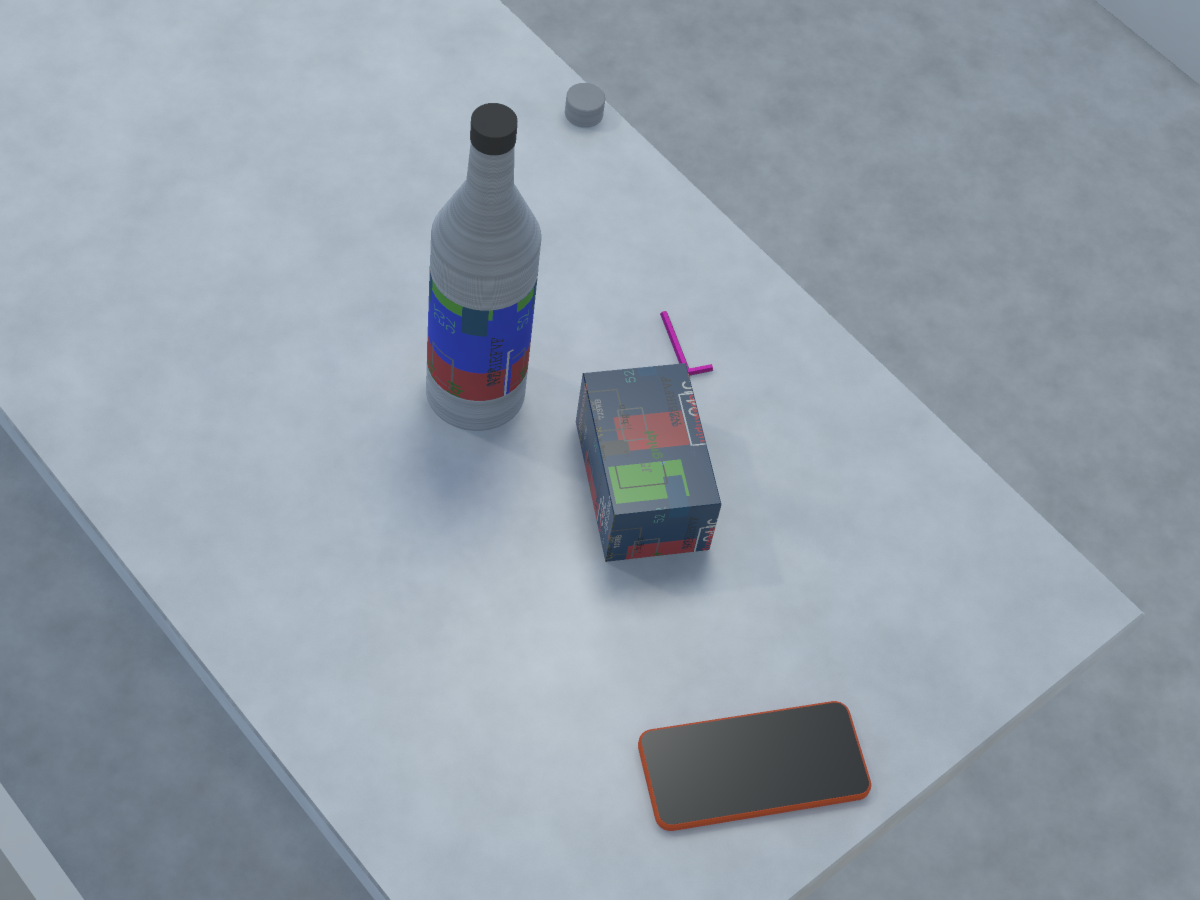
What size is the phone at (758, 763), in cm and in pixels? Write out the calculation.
Actual size ≈ 15.2 cm
Edge pixels: (646, 782), (860, 747)
Size in pixels = √((860 − 646)² + (782 − 747)²) = 217 px
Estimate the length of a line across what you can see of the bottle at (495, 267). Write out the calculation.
Actual size ≈ 7.3 cm
Edge pixels: (430, 264), (537, 269)
Size in pixels = √((537 − 430)² + (269 − 264)²) = 107 px
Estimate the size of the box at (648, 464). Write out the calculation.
Actual size ≈ 13.9 cm
Edge pixels: (628, 369), (668, 554)
Size in pixels = √((668 − 628)² + (554 − 369)²) = 189 px
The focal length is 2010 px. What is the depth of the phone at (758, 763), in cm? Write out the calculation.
Distance from the camera = focal length × actual size ÷ size in pixels = 2010 × 15.2 ÷ 217 = 140.8 cm
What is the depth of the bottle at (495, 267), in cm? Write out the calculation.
Distance from the camera = focal length × actual size ÷ size in pixels = 2010 × 7.3 ÷ 107 = 137.1 cm
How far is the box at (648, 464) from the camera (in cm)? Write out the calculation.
Distance from the camera = focal length × actual size ÷ size in pixels = 2010 × 13.9 ÷ 189 = 147.8 cm
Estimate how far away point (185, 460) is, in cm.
148.0
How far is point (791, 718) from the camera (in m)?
1.400
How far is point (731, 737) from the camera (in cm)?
138.8
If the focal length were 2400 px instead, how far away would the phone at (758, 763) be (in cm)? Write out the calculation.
Distance from the camera = focal length × actual size ÷ size in pixels = 2400 × 15.2 ÷ 217 = 168.1 cm
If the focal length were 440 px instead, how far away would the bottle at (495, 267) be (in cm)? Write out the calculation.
Distance from the camera = focal length × actual size ÷ size in pixels = 440 × 7.3 ÷ 107 = 30.0 cm
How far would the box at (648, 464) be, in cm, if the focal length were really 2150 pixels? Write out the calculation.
Distance from the camera = focal length × actual size ÷ size in pixels = 2150 × 13.9 ÷ 189 = 158.1 cm
